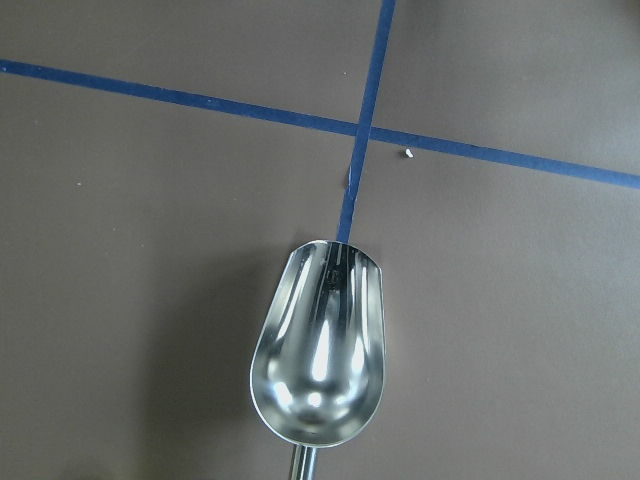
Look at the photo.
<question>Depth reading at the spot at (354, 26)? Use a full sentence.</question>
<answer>Looking through the camera, the spot at (354, 26) is about 14.1 inches away.</answer>
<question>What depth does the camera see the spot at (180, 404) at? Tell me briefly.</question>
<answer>The spot at (180, 404) is at a depth of 14.8 inches.</answer>
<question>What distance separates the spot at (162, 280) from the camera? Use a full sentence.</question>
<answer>The camera's distance to the spot at (162, 280) comes out to 14.6 inches.</answer>
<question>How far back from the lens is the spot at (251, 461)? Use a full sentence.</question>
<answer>Looking through the camera, the spot at (251, 461) is about 14.9 inches away.</answer>
